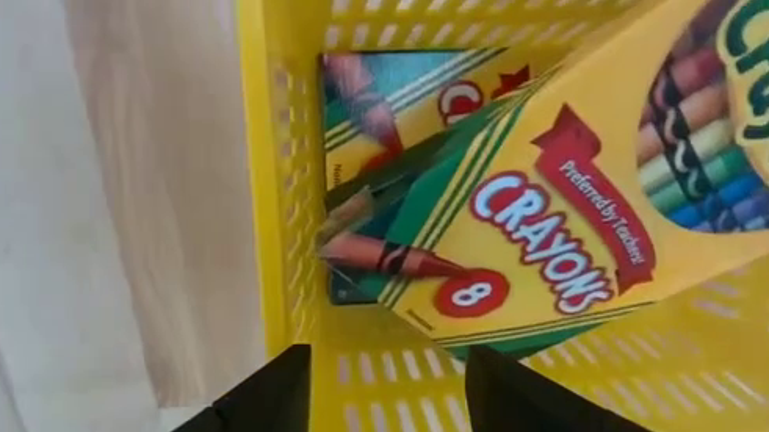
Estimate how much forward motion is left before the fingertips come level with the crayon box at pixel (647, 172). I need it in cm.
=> Something like 0.6 centimetres.
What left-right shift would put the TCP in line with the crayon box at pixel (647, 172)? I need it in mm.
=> I'd say 51 millimetres to the right.
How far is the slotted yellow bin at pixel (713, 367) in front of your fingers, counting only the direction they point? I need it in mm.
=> The slotted yellow bin at pixel (713, 367): 36 millimetres.
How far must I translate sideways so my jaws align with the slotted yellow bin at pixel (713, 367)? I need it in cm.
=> That's 10.1 centimetres to the right.
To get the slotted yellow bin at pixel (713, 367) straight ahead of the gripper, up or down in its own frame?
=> Move the gripper down.
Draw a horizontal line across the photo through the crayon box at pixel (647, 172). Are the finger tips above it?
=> No.
